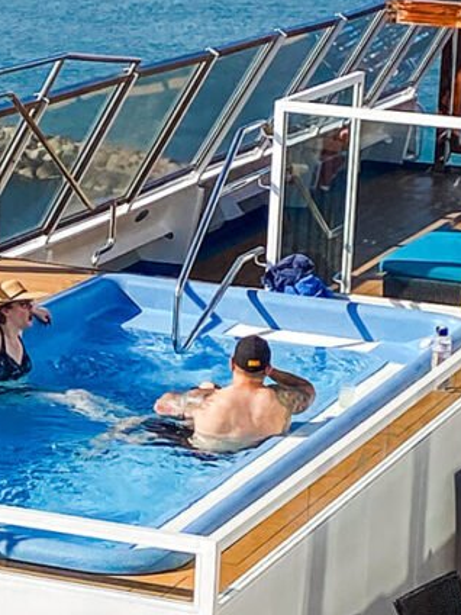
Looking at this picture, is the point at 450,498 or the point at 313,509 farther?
the point at 450,498

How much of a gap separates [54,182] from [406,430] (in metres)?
5.07

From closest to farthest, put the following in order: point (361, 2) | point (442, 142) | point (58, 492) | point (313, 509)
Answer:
point (313, 509)
point (58, 492)
point (442, 142)
point (361, 2)

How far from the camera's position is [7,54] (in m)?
53.2

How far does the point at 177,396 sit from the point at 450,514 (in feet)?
6.71

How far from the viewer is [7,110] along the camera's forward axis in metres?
10.9

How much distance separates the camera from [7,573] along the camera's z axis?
5.68 meters

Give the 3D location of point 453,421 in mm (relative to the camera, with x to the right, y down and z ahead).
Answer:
(844, 433, 7660)

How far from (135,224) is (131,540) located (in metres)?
7.13

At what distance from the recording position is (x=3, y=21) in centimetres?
5838

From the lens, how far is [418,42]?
54.6 feet

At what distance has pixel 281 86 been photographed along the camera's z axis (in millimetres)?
14313

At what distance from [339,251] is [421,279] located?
0.44 meters

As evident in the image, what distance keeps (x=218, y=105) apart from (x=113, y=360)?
3629 millimetres

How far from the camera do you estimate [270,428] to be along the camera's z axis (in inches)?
340

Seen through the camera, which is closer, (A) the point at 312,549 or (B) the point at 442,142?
(A) the point at 312,549

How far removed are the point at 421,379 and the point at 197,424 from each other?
1.74 m

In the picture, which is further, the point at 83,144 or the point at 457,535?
the point at 83,144

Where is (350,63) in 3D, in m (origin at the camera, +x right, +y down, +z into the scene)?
(0.92, -1.88, 15.50)

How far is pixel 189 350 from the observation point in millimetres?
10209

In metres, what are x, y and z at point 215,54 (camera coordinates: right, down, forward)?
(-0.10, -1.65, 13.05)

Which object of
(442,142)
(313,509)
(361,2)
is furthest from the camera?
(361,2)

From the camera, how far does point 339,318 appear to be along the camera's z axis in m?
9.72
